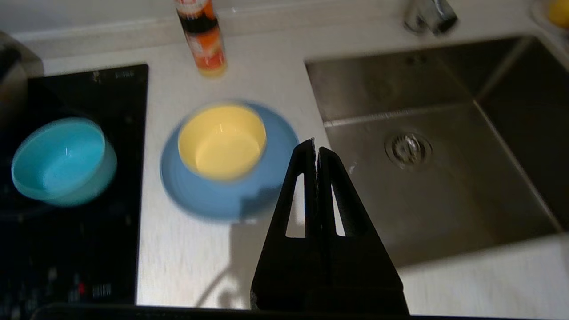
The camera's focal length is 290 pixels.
So how far away from us is the surface at [285, 22] in this picture, in centimetres? Round it.
59cm.
Estimate the true distance between the surface at [285, 22] and the yellow bowl at [221, 140]. (in centimetres) Round it.
31cm.
Which of the surface at [203, 87] and the yellow bowl at [221, 140] is at the front, depth-wise?
The yellow bowl at [221, 140].
Looking at this photo, what's the depth of the surface at [38, 35], in centimetres? Round it.
52cm.
I'd like to know the distance between the surface at [38, 35] and the surface at [378, 71]. (in centimetres) Round it.
65cm.
